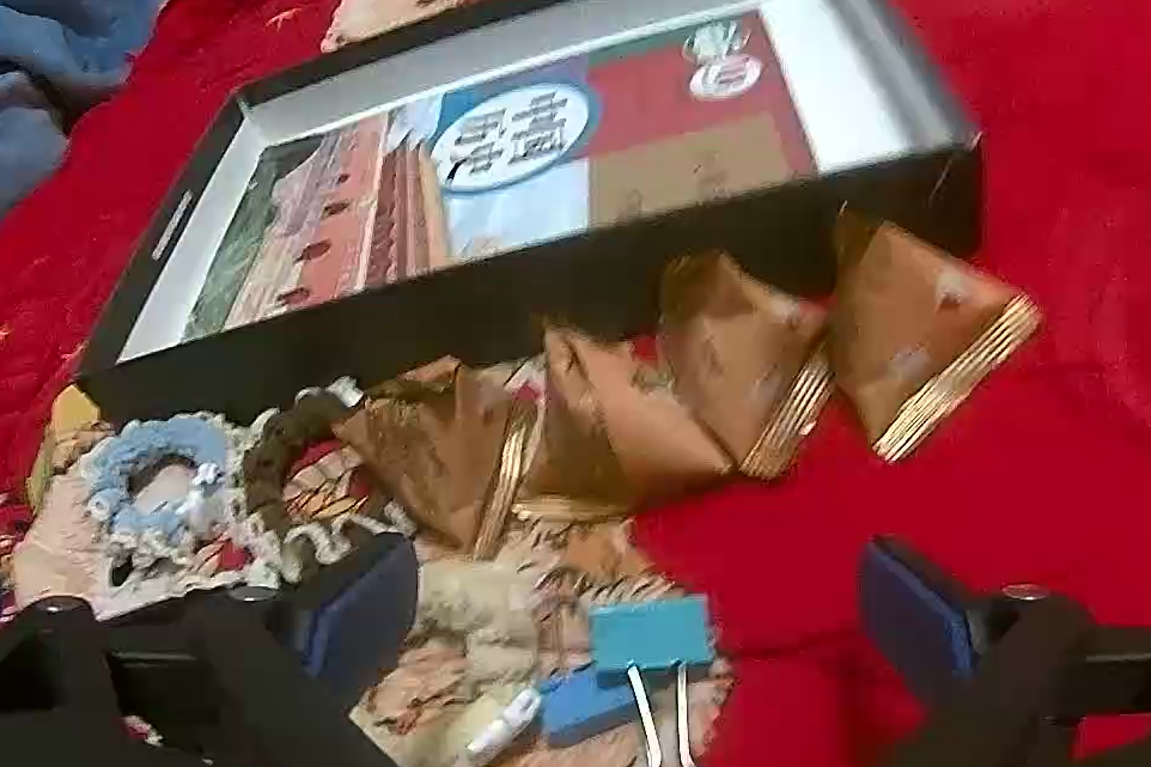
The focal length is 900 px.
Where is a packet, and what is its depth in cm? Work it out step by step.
Position in the image: (741, 379)
Edges: (661, 321), (819, 412)
Span in pixels = √((819 - 661)² + (412 - 321)²) = 182 px
Physical span ≈ 4.8 cm
Distance = focal length × physical span / span in pixels = 900 × 4.8 / 182 = 23.7 cm
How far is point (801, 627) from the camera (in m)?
0.19
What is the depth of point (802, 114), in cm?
32.5
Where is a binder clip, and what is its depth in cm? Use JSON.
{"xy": [646, 634], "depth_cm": 18.8}
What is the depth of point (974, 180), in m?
0.24
